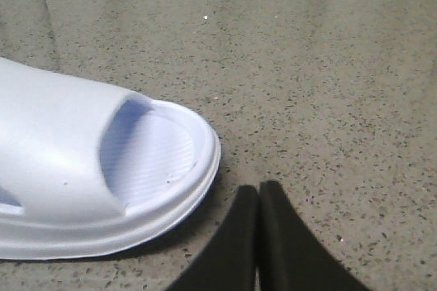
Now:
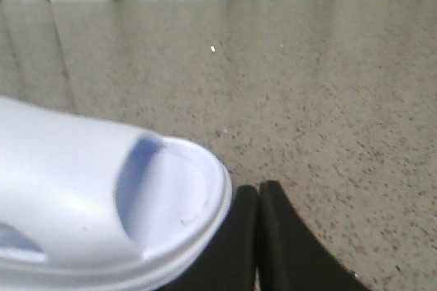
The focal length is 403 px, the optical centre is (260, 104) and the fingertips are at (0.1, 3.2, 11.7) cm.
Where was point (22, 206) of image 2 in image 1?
[0, 159]
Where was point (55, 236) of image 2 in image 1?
[34, 191]
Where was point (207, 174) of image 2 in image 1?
[196, 137]
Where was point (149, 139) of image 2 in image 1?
[137, 101]
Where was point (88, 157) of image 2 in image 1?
[72, 116]
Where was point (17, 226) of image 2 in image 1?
out of view
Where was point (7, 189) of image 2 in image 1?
out of view
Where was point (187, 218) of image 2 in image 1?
[173, 178]
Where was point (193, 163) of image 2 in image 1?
[182, 126]
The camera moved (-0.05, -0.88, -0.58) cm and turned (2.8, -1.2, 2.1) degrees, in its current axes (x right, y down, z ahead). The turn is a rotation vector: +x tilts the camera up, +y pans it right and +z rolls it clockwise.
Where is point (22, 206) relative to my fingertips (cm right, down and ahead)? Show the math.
Match in image 1: (0, 159)
Lens distortion: small
Corrected for the turn = (0, 159) rotated by (-2.8, 1.2, -2.1) degrees = (12, 188)
Parallax in y = 188 - 206 = -18 px
Pixels from centre = 188 - 104 = 84 px
Depth = (focal length * move down - pixels from centre * move ahead) / parallax = (403 * (-0.88) - 84 * (-0.58)) / (-18) = (-354.64 - (-48.72)) / (-18) = -305.92 / (-18) = 17.0 cm
Right of the camera = (x - centre x) * depth / focal length = (22 - 260) * 17.0 / 403 = -10.0 cm
Down from the camera = (y - centre y) * depth / focal length = (206 - 104) * 17.0 / 403 = 4.3 cm
Offset = (right, down, depth) - fingertips = (-10.0, 4.3, 17.0) - (0.1, 3.2, 11.7) = (-10.1, 1.1, 5.3) cm
Between the fingers? no
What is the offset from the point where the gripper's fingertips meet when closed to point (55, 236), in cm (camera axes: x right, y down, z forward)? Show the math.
Match in image 1: (34, 191)
Lens distortion: small
Corrected for the turn = (34, 191) rotated by (-2.8, 1.2, -2.1) degrees = (46, 219)
Parallax in y = 219 - 236 = -17 px
Pixels from centre = 219 - 104 = 115 px
Depth = (focal length * move down - pixels from centre * move ahead) / parallax = (403 * (-0.88) - 115 * (-0.58)) / (-17) = (-354.64 - (-66.7)) / (-17) = -287.94 / (-17) = 16.9 cm
Right of the camera = (x - centre x) * depth / focal length = (55 - 260) * 16.9 / 403 = -8.6 cm
Down from the camera = (y - centre y) * depth / focal length = (236 - 104) * 16.9 / 403 = 5.5 cm
Offset = (right, down, depth) - fingertips = (-8.6, 5.5, 16.9) - (0.1, 3.2, 11.7) = (-8.7, 2.3, 5.2) cm
Between the fingers? no
